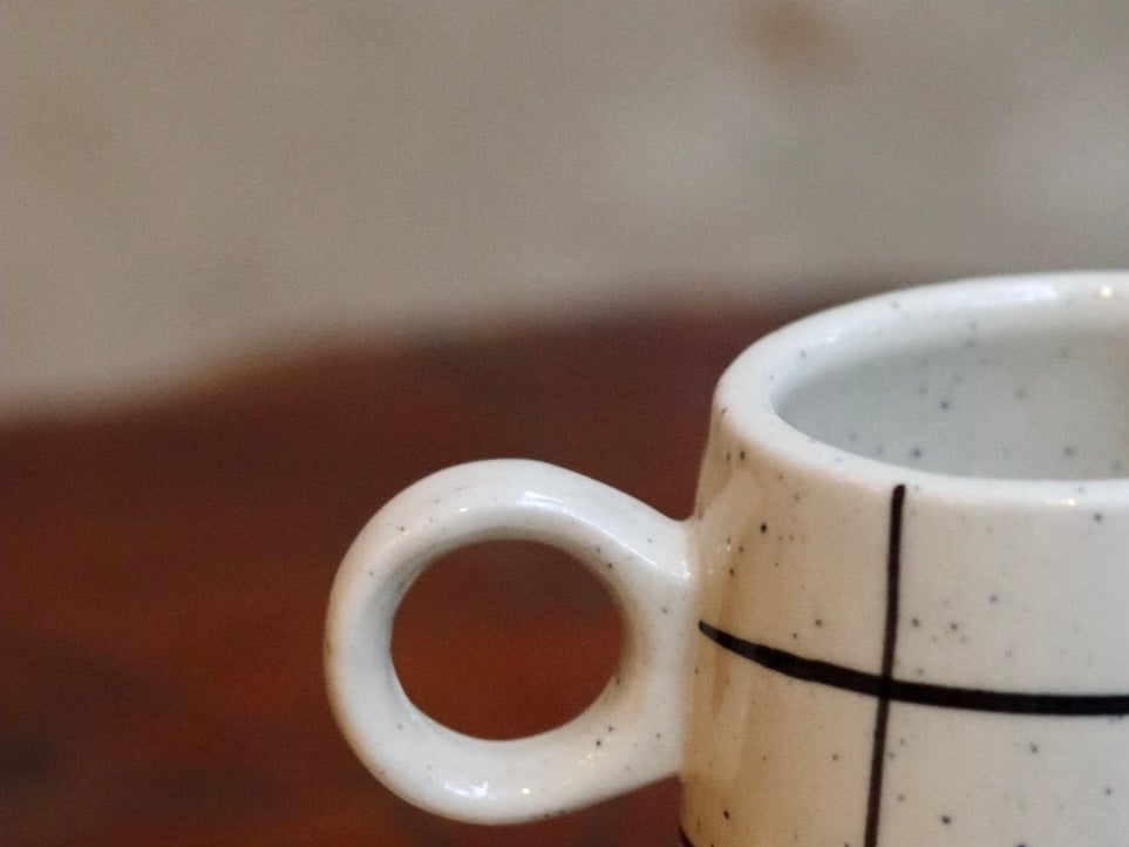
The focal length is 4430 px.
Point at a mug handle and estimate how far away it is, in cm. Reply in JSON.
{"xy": [589, 736], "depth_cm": 49.9}
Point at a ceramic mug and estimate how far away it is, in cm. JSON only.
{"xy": [1039, 739], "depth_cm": 46.3}
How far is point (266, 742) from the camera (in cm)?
67.3
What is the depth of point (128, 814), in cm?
64.5
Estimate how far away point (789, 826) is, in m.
0.476
